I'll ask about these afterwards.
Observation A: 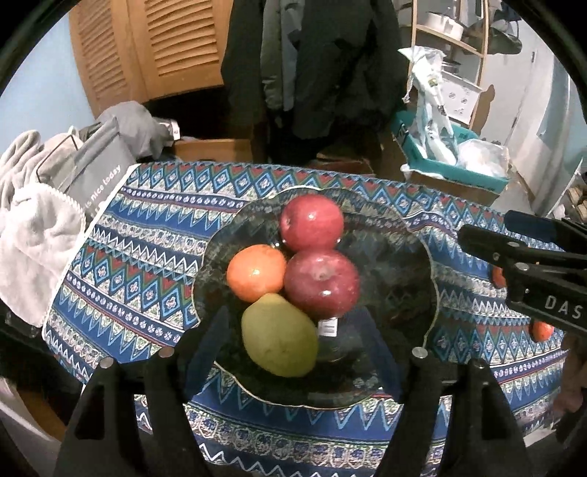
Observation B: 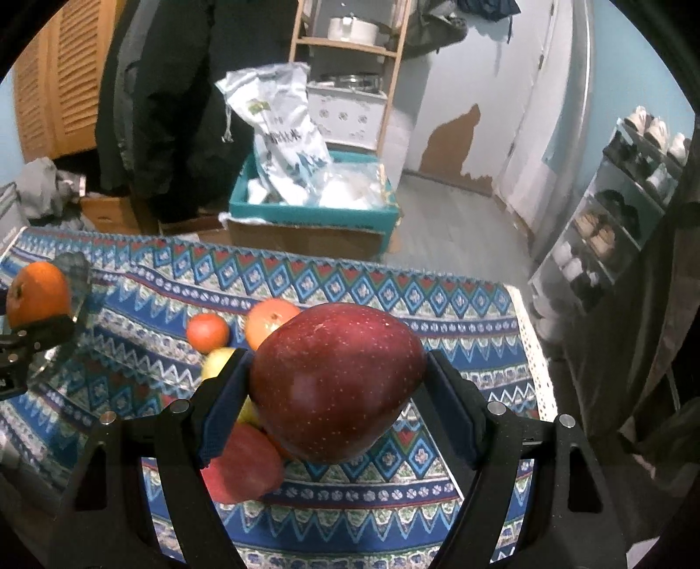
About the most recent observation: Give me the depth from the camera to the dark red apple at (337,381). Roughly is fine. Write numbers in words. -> eight centimetres
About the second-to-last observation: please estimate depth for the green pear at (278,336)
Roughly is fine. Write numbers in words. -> seventeen centimetres
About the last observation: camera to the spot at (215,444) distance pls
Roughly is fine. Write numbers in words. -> six centimetres
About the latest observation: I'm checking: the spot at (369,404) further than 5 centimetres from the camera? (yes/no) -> yes
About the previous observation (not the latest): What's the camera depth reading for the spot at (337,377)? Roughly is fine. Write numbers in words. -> eighteen centimetres
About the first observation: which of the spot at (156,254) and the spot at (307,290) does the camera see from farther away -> the spot at (156,254)
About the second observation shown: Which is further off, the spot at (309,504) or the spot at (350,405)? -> the spot at (309,504)
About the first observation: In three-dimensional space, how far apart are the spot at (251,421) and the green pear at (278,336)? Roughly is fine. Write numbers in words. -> ten centimetres
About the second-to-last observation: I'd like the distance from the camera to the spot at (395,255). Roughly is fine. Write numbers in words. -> twenty-four centimetres
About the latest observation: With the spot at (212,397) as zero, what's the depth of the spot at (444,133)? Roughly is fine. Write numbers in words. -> one hundred twenty-seven centimetres
